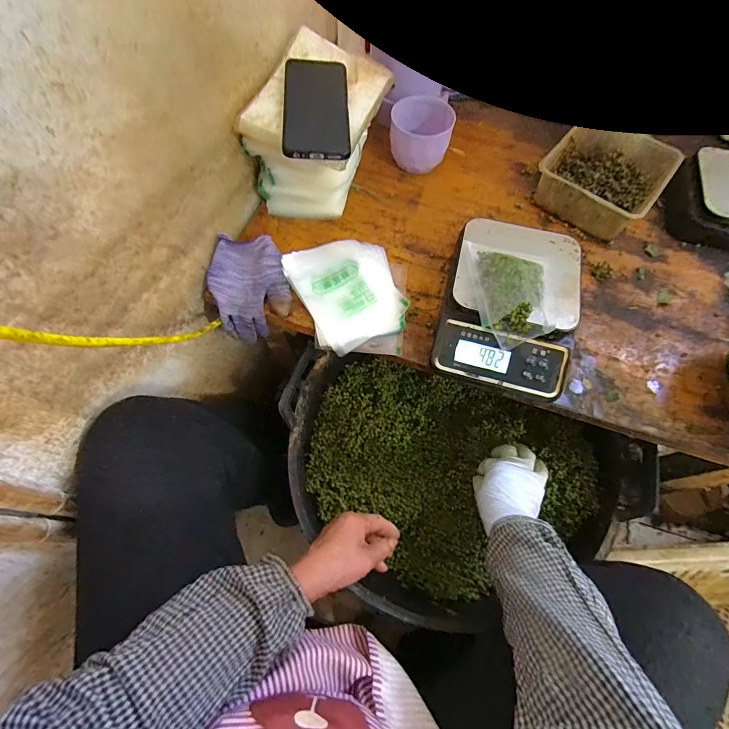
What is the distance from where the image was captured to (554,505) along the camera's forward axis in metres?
0.539

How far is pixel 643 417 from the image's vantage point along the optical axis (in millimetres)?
434

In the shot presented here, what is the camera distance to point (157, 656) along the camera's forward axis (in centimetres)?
28.7

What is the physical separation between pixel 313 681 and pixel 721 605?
2.111ft

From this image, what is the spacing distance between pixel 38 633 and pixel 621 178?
926 millimetres

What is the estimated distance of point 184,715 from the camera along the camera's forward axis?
27.6 centimetres

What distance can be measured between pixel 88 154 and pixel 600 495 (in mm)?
683

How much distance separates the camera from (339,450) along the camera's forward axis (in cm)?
57.8

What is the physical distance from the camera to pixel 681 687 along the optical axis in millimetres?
305

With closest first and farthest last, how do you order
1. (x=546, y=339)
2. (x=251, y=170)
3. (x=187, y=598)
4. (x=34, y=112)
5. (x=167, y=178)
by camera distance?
(x=34, y=112) < (x=187, y=598) < (x=167, y=178) < (x=546, y=339) < (x=251, y=170)

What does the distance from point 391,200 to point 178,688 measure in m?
0.598

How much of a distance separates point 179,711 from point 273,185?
56.6cm

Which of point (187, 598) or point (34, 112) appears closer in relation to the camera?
point (34, 112)

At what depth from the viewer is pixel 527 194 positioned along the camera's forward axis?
594mm

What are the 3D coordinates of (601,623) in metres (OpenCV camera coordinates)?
(0.185, 0.202, 0.298)

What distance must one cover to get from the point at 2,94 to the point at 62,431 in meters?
0.267

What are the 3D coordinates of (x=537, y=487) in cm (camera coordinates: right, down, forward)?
(21.9, 15.6, 48.5)

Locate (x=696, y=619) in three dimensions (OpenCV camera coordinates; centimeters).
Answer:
(28.7, 22.1, 33.0)

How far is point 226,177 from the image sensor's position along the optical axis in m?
0.491

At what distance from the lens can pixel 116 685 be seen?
267mm

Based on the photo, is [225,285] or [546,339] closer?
[546,339]

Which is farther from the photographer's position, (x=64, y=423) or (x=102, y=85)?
(x=64, y=423)

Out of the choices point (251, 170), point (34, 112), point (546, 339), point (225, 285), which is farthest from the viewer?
point (251, 170)
